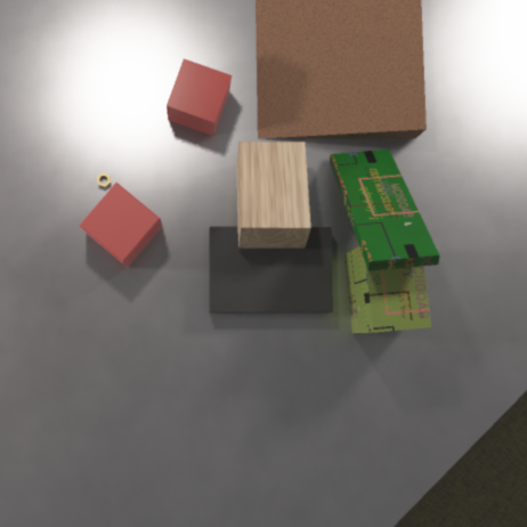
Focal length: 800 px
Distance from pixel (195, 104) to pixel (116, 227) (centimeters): 14.3
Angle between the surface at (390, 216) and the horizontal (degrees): 44
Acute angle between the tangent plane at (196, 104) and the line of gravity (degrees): 90
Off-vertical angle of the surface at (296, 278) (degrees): 90
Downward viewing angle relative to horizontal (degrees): 83
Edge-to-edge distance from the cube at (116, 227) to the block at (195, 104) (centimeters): 9.0
